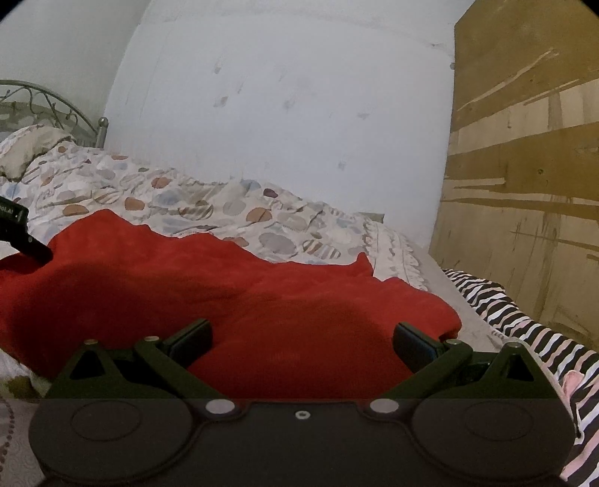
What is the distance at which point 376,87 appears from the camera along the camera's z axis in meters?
1.395

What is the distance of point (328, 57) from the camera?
1375 mm

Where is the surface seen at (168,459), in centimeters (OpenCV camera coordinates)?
(-2.4, 3.6, 3.6)

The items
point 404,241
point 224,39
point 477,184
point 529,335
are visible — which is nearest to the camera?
point 529,335

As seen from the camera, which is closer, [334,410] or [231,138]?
[334,410]

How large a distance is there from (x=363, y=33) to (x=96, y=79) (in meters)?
1.834

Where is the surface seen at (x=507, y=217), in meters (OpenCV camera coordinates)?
(0.753, -0.149, 0.820)

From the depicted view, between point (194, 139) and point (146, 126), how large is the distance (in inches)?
16.05

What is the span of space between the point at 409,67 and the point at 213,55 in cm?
124.2

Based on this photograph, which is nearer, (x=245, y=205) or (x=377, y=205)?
(x=245, y=205)

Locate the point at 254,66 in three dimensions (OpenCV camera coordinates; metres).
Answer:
(-0.300, -1.173, 1.406)

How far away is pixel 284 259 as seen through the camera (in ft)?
1.477

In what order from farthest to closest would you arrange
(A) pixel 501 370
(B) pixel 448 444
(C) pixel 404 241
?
(C) pixel 404 241 > (A) pixel 501 370 > (B) pixel 448 444

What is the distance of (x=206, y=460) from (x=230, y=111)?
1742 millimetres

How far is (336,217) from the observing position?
2.465 ft

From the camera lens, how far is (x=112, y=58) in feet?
4.210

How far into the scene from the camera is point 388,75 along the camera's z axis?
1.374 meters

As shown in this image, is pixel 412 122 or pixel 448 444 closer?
pixel 448 444

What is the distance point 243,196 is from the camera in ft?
2.282

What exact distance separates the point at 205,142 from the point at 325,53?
917 mm

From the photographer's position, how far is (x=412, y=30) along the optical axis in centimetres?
128.3

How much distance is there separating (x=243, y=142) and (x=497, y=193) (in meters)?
1.332

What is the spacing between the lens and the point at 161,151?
4.999 feet
